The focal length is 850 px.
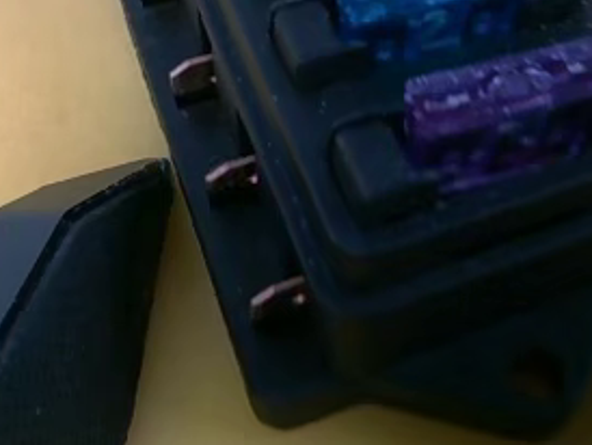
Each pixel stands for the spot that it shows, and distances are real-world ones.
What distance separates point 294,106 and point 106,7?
2.16 inches

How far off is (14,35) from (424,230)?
75 mm

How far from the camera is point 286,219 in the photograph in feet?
0.267

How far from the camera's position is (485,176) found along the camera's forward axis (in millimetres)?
77

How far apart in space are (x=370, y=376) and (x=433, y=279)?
0.012 metres

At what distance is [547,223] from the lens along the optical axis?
0.259 feet

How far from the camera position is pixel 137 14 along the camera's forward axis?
11.2cm

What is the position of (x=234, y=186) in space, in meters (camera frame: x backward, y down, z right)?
(-0.093, -0.004, -0.007)

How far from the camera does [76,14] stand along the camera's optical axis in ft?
0.405

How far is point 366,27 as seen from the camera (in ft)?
0.262

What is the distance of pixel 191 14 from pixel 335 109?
3.5cm

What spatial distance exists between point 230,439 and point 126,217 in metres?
0.025

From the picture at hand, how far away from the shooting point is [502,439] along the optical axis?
90 mm

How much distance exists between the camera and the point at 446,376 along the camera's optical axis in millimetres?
82

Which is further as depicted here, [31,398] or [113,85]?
[113,85]

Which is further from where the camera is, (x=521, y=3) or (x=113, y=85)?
(x=113, y=85)

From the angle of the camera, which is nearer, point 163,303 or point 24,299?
point 24,299

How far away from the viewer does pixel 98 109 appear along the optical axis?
115 millimetres

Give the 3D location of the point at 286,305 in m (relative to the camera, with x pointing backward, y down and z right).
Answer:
(-0.085, 0.008, -0.001)

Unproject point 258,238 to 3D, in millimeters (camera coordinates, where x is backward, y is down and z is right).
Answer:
(-91, 2, -4)
